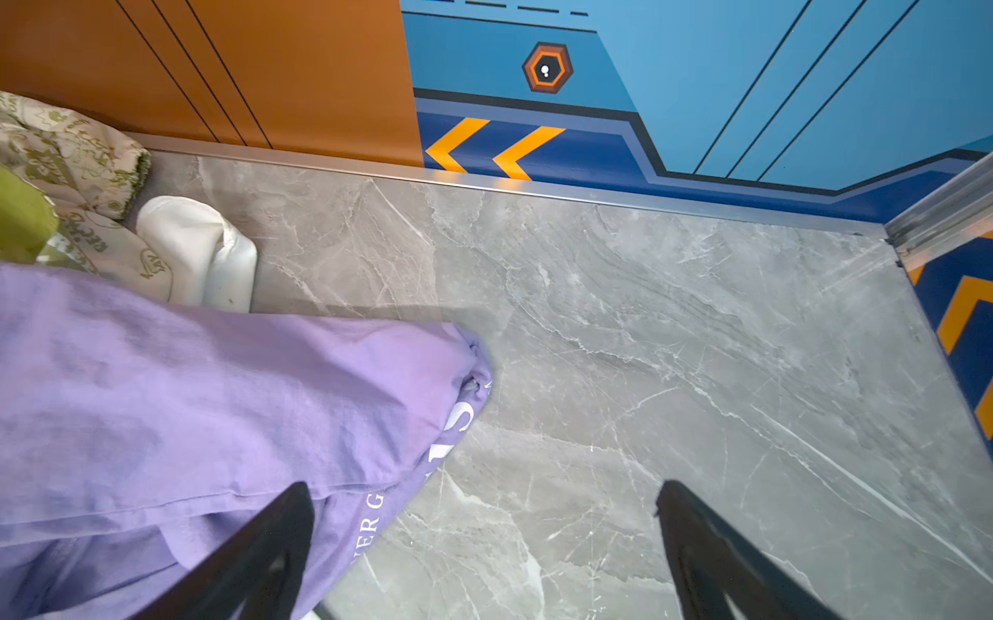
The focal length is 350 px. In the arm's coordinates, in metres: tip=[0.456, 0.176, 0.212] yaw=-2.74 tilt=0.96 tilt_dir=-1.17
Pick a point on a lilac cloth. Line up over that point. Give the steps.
Lilac cloth: at (170, 412)
Spot straight below the gripper: (481, 500)
Error right in the image ≈ -0.189 m
Error up in the image ≈ 0.046 m
Image right, in the arm's axes = (cos(yaw), sin(yaw)) = (cos(-2.74), sin(-2.74)) = (-0.920, -0.391)
Image up, in the arm's axes = (-sin(yaw), cos(yaw)) = (0.391, -0.920)
Move = error right × image right + error up × image up = -0.189 × (-0.920, -0.391) + 0.046 × (0.391, -0.920) = (0.192, 0.032) m
Target = tip + move = (0.456, 0.176) + (0.192, 0.032) = (0.648, 0.208) m
Distance to move = √(0.192² + 0.032²) = 0.195 m
Lined up before the move (within 0.02 m)? 0.195 ≥ 0.02, so no
